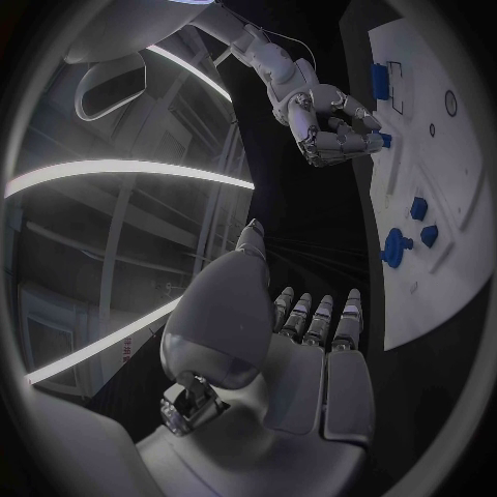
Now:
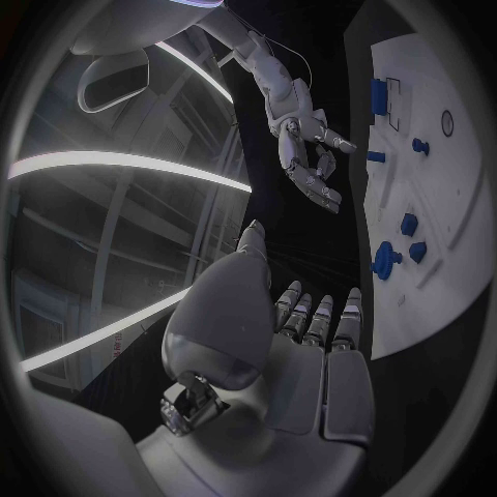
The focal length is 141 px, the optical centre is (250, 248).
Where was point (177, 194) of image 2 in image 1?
[180, 196]
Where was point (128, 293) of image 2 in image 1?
[136, 298]
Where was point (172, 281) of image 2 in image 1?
[179, 283]
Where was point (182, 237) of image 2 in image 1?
[187, 239]
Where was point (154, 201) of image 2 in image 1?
[157, 205]
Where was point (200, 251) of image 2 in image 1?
[205, 251]
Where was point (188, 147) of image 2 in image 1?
[189, 149]
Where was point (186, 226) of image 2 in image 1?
[191, 227]
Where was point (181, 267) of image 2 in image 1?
[187, 269]
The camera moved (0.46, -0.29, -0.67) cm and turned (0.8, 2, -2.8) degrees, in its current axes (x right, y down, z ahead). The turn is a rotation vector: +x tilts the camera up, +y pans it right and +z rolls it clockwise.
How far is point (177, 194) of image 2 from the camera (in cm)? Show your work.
Same point in image 1: (180, 196)
Lens distortion: too large to triangulate
Estimated depth ≈ 214.7 cm
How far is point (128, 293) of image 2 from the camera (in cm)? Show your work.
Same point in image 1: (136, 298)
Lens distortion: too large to triangulate
Estimated depth ≈ 182.0 cm
